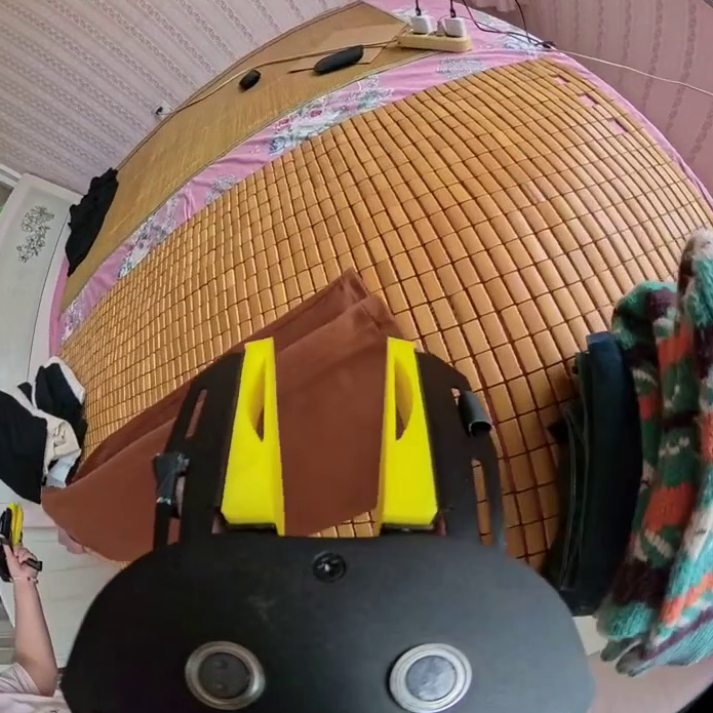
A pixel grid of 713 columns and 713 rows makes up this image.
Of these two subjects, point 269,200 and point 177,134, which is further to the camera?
point 177,134

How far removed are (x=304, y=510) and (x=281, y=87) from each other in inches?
32.80

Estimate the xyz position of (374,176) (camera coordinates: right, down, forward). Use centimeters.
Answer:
(2.8, -23.3, 33.0)

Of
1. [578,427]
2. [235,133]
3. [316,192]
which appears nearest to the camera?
[578,427]

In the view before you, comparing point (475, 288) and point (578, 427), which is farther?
point (475, 288)

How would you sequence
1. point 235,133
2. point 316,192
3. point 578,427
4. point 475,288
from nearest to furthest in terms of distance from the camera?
point 578,427 → point 475,288 → point 316,192 → point 235,133

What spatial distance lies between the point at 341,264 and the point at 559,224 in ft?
0.821

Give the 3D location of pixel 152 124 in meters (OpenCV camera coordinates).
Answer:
(-0.883, -1.022, 0.794)

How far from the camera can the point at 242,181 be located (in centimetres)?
43.2

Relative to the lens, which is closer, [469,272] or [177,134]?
[469,272]

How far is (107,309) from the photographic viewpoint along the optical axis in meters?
0.550

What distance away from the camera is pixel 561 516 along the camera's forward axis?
0.195 metres

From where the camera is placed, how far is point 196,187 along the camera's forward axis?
495mm

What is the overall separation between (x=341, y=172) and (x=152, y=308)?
420mm

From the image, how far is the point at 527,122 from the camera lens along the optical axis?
26.8 centimetres

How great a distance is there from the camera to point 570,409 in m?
0.189

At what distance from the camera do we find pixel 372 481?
0.261 meters

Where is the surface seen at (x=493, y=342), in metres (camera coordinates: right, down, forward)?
(0.127, -0.012, 0.249)

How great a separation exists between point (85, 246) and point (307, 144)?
1018 millimetres

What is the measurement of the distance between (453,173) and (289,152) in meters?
0.288

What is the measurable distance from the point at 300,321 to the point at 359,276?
8.5cm

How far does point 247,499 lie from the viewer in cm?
6.1

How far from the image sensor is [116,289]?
547 millimetres
